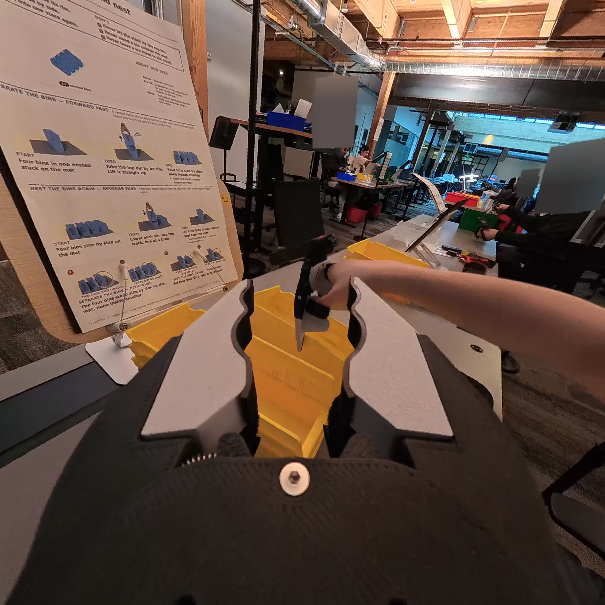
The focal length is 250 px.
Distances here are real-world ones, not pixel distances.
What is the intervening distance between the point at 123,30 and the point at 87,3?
0.135 feet

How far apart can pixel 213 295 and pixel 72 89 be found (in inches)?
13.00

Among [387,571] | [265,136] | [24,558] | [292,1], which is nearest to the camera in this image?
[387,571]

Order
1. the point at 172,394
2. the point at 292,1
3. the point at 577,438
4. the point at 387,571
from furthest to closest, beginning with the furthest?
the point at 292,1
the point at 577,438
the point at 172,394
the point at 387,571

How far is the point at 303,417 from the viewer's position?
0.395 m

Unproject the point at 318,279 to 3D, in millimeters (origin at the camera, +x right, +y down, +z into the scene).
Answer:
(27, -39, 425)

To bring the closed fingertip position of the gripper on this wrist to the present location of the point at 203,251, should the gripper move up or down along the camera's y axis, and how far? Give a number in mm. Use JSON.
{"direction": "up", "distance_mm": 84}

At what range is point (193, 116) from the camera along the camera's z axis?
1.482 ft

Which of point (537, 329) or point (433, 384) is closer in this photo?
point (433, 384)

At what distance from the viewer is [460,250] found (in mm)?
1731

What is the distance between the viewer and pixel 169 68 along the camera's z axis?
41.6cm

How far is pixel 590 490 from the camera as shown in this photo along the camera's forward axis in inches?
46.76

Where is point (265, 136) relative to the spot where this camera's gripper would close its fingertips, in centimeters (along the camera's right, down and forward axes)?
(-35.0, -156.0, 225.1)

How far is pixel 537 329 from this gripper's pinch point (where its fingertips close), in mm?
277

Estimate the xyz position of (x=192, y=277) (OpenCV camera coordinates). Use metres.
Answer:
(-0.205, -0.047, 0.472)

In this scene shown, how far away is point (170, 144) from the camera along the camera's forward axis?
16.60 inches

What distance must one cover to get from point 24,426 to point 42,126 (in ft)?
1.328

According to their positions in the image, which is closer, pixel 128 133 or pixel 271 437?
pixel 271 437

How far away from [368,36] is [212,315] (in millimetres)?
7303

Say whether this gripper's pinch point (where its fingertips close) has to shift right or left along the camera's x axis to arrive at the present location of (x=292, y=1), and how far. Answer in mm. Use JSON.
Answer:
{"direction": "left", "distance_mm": 131}

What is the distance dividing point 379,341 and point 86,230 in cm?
42.4

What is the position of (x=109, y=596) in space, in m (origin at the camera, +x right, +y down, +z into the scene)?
(-0.029, 0.044, 0.038)

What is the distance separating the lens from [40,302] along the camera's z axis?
0.318m

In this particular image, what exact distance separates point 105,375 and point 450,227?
2.866m

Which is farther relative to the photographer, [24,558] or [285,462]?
[24,558]

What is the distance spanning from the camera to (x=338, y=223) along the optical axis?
182.21 inches

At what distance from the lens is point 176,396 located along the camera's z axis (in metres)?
0.071
